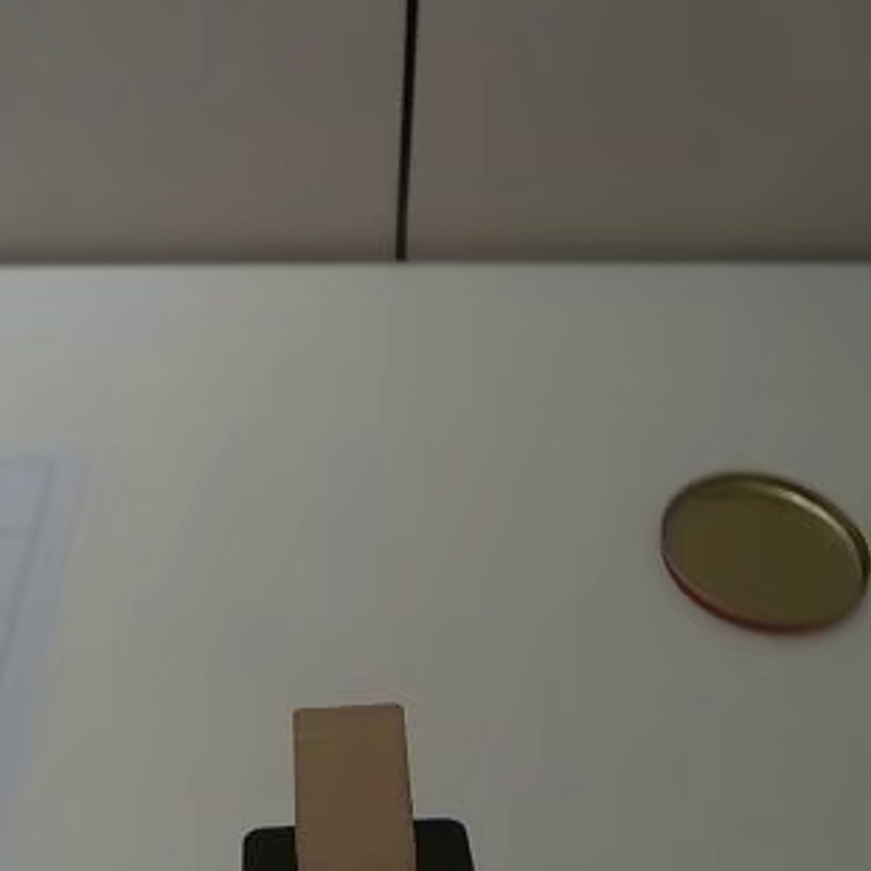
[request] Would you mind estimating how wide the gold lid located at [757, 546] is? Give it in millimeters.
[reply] 65
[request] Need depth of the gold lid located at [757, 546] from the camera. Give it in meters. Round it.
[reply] 0.35
